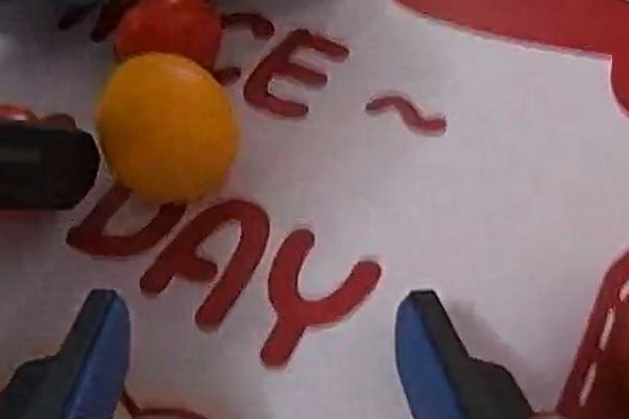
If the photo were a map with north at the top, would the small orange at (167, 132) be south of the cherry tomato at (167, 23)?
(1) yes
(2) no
1
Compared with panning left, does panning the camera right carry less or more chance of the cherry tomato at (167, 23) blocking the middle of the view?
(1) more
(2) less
2
